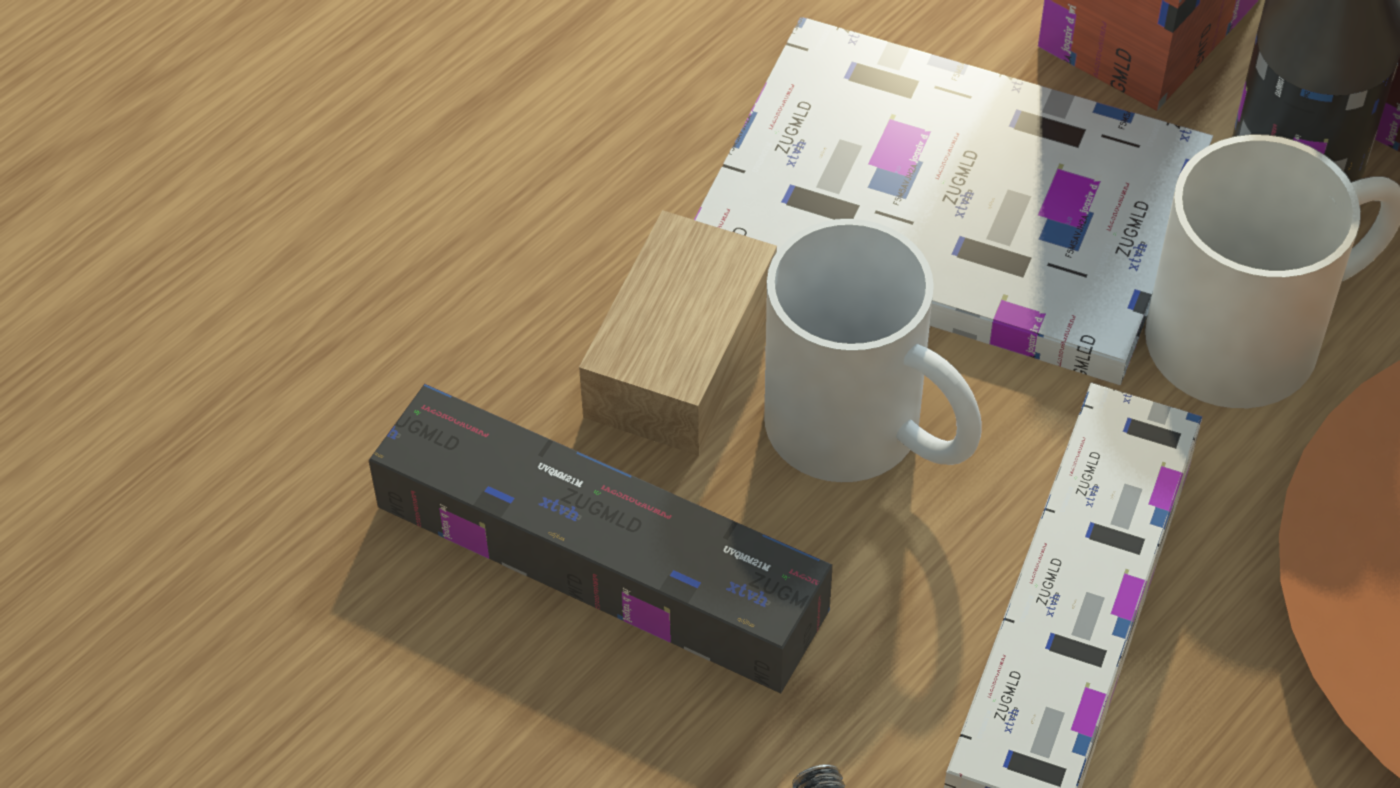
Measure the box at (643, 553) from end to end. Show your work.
True size: about 19.4 cm
Opposite edges: (386, 435), (815, 633)
Size in the image = sqrt((815 - 386)^2 + (633 - 435)^2) = 472 px
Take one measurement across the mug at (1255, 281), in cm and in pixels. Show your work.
True size: about 11.7 cm
Opposite edges: (1207, 402), (1310, 148)
Size in the image = sqrt((1310 - 1207)^2 + (402 - 148)^2) = 274 px
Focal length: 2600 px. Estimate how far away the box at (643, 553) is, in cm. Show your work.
Distance = focal length * true size / size in the image = 2600 * 19.4 / 472 = 106.9 cm
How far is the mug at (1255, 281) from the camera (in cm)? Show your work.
Distance = focal length * true size / size in the image = 2600 * 11.7 / 274 = 111.0 cm
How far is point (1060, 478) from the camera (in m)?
1.055
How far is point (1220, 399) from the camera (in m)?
1.119
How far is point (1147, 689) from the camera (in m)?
1.043
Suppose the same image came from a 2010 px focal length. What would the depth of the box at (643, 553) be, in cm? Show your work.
Distance = focal length * true size / size in the image = 2010 * 19.4 / 472 = 82.6 cm
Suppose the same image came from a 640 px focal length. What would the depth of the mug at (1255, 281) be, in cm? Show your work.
Distance = focal length * true size / size in the image = 640 * 11.7 / 274 = 27.3 cm
